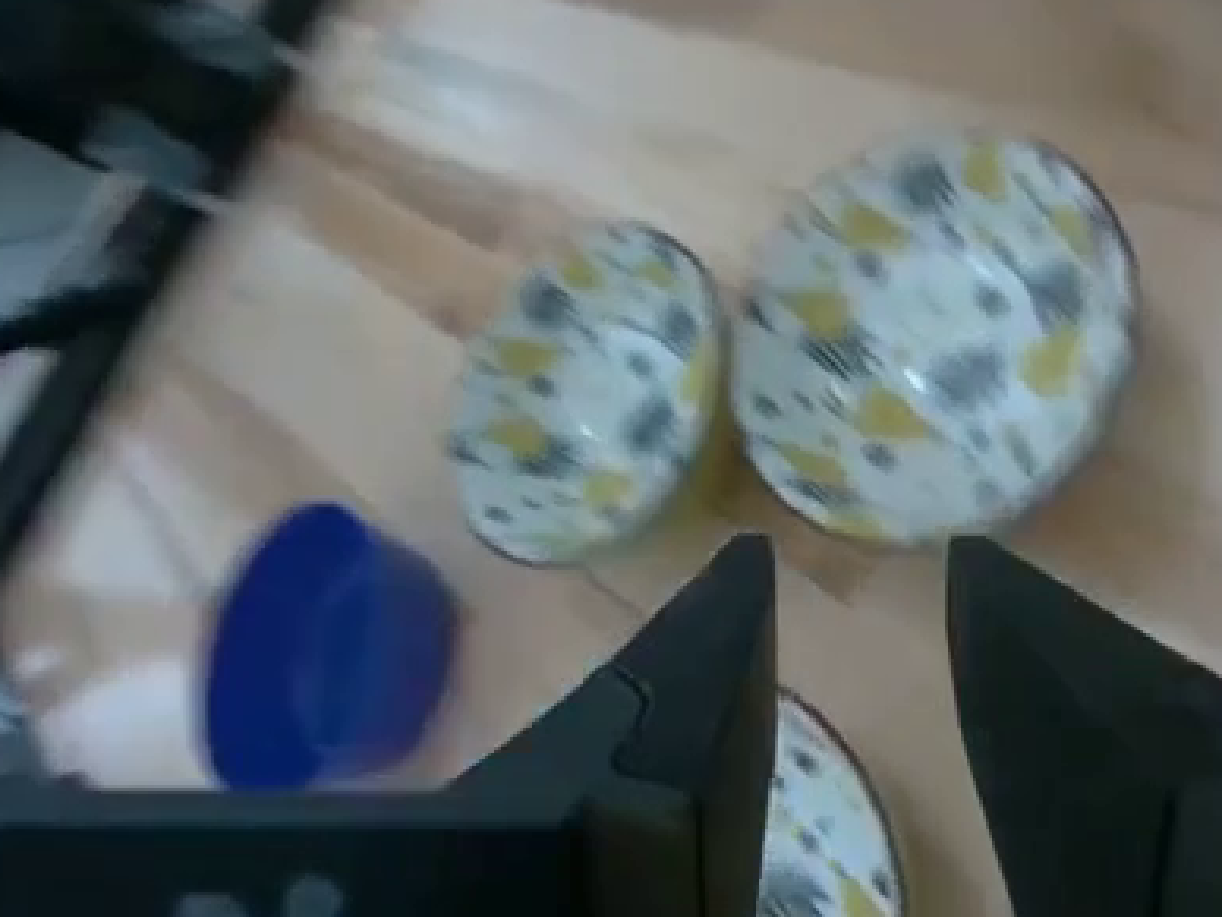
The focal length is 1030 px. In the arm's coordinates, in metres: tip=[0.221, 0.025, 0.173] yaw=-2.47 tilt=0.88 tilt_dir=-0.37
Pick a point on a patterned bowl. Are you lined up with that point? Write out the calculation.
Patterned bowl: pixel (936, 329)
Spot straight below the gripper: (1188, 698)
Error right in the picture ≈ -0.059 m
Error up in the picture ≈ 0.115 m
Picture right, in the arm's axes = (cos(yaw), sin(yaw)) = (cos(-2.47), sin(-2.47)) = (-0.783, -0.622)
Picture up, in the arm's axes = (-sin(yaw), cos(yaw)) = (0.622, -0.783)
Move = error right × picture right + error up × picture up = -0.059 × (-0.783, -0.622) + 0.115 × (0.622, -0.783) = (0.118, -0.053) m
New position = tip + move = (0.221, 0.025) + (0.118, -0.053) = (0.339, -0.028) m
Length of the move = √(0.118² + (-0.053)²) = 0.129 m
Lined up (within 0.02 m)? 0.129 ≥ 0.02, so no
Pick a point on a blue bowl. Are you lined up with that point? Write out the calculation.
Blue bowl: pixel (329, 660)
Spot straight below the gripper: (1188, 698)
Error right in the picture ≈ -0.362 m
Error up in the picture ≈ 0.031 m
Picture right, in the arm's axes = (cos(yaw), sin(yaw)) = (cos(-2.47), sin(-2.47)) = (-0.783, -0.622)
Picture up, in the arm's axes = (-sin(yaw), cos(yaw)) = (0.622, -0.783)
Move = error right × picture right + error up × picture up = -0.362 × (-0.783, -0.622) + 0.031 × (0.622, -0.783) = (0.303, 0.201) m
New position = tip + move = (0.221, 0.025) + (0.303, 0.201) = (0.524, 0.226) m
Length of the move = √(0.303² + 0.201²) = 0.364 m
Lined up (within 0.02 m)? 0.364 ≥ 0.02, so no
